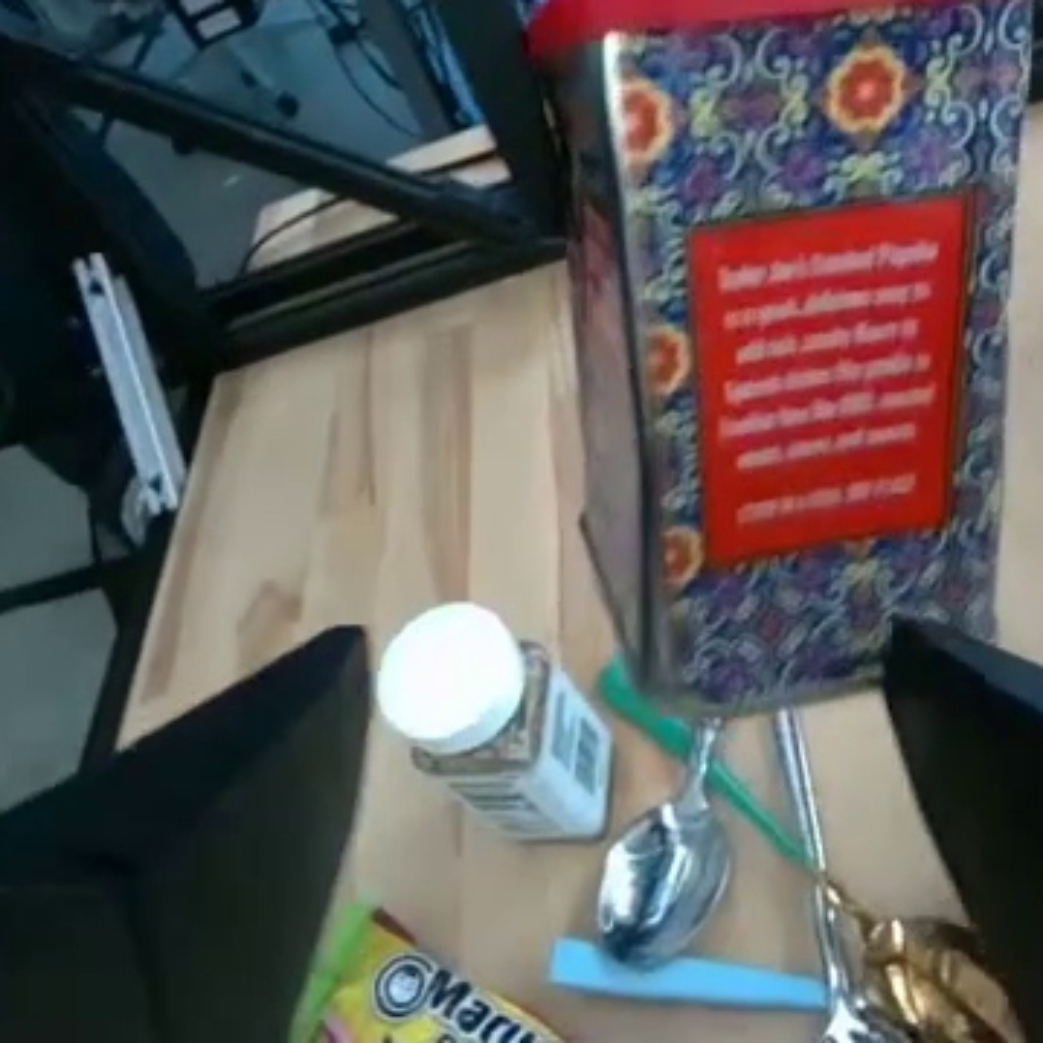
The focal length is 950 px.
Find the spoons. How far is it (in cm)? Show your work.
Pixel: (660, 852)
Opposite edges: (636, 820), (726, 884)
Size in pixels = √((726 - 636)² + (884 - 820)²) = 110 px
Actual size ≈ 3.8 cm
Distance from the camera = focal length × actual size / size in pixels = 950 × 3.8 / 110 = 32.8 cm
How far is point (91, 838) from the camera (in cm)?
6.2
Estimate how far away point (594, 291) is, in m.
0.109
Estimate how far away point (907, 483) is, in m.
0.109
